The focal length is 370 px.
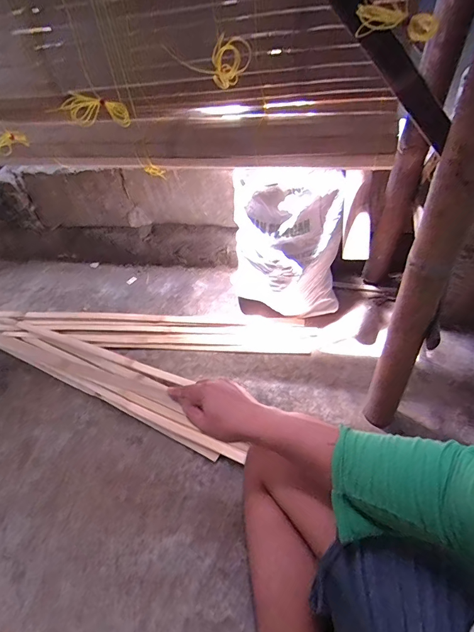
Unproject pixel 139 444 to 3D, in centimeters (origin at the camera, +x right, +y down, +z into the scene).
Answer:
(-21.4, 28.1, 81.4)

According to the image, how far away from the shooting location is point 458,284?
872mm

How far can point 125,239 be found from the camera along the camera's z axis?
1.17 metres

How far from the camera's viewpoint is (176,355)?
97.6 cm

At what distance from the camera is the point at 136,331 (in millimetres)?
1018

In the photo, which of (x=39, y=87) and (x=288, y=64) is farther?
(x=39, y=87)

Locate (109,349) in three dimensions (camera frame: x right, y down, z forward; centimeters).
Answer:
(-33.4, 8.8, 97.7)

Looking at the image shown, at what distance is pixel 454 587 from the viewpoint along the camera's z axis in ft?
1.38

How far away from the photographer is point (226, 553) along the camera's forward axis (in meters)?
0.66

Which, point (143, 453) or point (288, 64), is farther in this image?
point (143, 453)

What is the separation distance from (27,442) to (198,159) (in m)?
0.73

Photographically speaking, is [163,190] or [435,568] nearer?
[435,568]

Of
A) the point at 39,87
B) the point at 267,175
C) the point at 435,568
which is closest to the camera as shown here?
the point at 435,568

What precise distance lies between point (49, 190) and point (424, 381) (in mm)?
1135

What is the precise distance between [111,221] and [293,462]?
0.93 metres

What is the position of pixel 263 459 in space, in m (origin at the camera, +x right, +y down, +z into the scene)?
(0.039, 0.208, 0.541)

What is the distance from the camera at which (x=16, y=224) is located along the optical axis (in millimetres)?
1236

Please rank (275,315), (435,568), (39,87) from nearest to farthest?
(435,568) < (39,87) < (275,315)

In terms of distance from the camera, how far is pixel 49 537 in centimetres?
71.9

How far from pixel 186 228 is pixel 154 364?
0.41 metres

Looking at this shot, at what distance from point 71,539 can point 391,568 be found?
57.9cm

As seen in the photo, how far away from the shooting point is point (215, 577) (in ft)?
2.09

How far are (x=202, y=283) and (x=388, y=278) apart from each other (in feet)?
1.81
